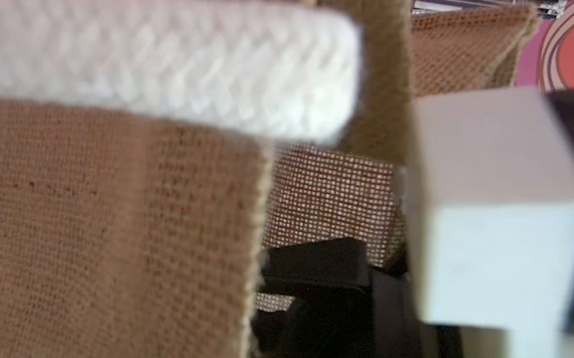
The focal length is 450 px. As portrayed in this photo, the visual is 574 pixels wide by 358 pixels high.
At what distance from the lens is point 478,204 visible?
0.085m

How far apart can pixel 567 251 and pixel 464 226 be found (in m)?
0.014

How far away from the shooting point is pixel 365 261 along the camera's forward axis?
0.544ft

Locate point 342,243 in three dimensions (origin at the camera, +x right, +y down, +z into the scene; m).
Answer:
(0.017, 0.022, 0.170)

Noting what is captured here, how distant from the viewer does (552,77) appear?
847mm

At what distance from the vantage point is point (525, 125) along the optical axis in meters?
0.098

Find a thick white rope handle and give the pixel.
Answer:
(6, 37)

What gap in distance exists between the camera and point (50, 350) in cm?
10.6

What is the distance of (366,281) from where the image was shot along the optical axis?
161 millimetres

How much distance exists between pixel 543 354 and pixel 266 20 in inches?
3.08

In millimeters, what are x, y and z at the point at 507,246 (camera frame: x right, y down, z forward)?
(33, 10, 86)

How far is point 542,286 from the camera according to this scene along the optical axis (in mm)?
88

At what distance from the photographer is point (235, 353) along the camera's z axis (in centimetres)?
7.3
